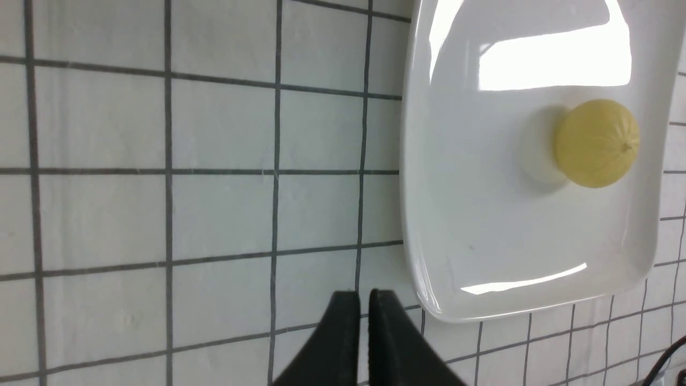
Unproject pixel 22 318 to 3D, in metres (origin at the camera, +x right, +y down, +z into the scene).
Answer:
(-0.133, 0.049, 0.201)

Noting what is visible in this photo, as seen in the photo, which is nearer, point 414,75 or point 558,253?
point 414,75

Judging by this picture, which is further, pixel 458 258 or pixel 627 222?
pixel 627 222

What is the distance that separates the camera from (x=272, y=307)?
0.847ft

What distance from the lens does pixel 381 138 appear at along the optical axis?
0.277m

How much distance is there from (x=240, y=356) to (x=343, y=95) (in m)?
0.147

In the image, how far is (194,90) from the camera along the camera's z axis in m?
0.220

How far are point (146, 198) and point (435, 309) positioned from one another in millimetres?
181

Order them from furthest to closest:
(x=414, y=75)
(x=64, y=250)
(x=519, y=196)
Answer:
1. (x=519, y=196)
2. (x=414, y=75)
3. (x=64, y=250)

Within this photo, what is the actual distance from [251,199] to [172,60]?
0.074 m

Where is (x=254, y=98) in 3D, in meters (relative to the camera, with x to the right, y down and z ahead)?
(-0.044, -0.048, 0.234)

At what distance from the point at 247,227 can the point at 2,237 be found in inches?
3.98

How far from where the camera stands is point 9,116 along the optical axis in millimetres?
186

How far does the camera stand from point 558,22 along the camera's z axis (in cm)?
33.5

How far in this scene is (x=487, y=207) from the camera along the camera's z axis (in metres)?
0.324

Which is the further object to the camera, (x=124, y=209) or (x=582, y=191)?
(x=582, y=191)

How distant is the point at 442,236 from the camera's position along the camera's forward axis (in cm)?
30.6

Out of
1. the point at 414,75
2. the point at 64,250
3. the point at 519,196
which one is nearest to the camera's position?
the point at 64,250

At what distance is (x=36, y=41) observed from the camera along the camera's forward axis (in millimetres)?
188

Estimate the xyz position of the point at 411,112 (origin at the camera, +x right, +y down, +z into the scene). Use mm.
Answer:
(38, -49, 275)

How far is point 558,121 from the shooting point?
0.348m

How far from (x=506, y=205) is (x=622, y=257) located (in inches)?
6.19

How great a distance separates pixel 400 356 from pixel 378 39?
21.5 centimetres
